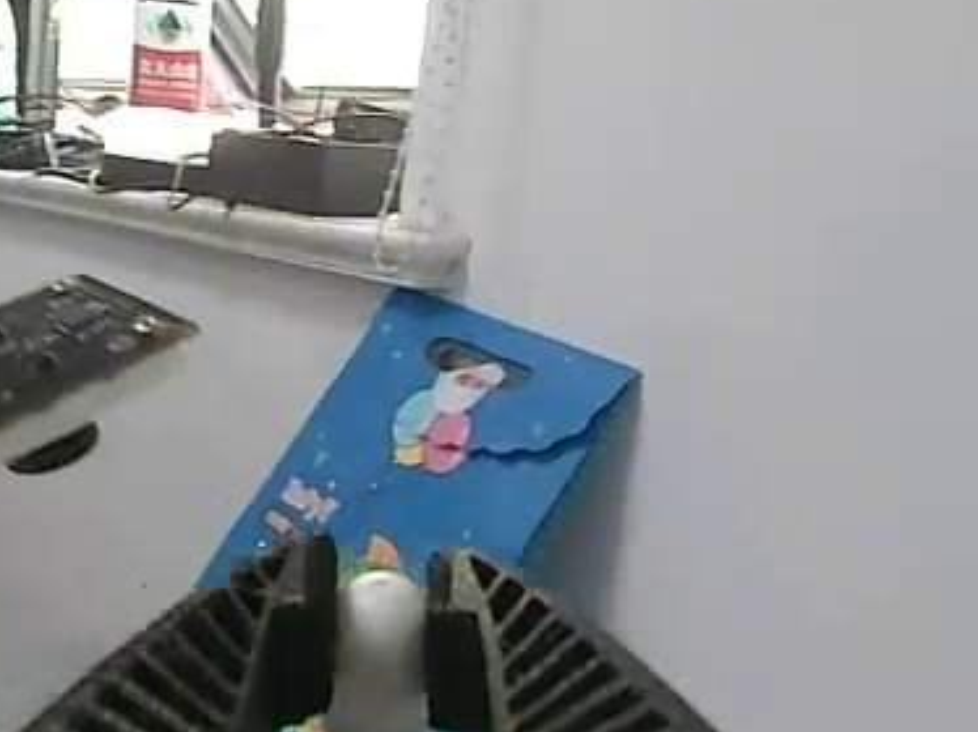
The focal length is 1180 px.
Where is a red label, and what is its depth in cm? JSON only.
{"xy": [163, 74], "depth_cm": 100.0}
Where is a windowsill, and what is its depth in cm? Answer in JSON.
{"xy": [396, 257], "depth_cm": 69.4}
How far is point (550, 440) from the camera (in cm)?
59.6
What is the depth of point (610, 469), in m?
0.62
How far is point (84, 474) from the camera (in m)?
1.03
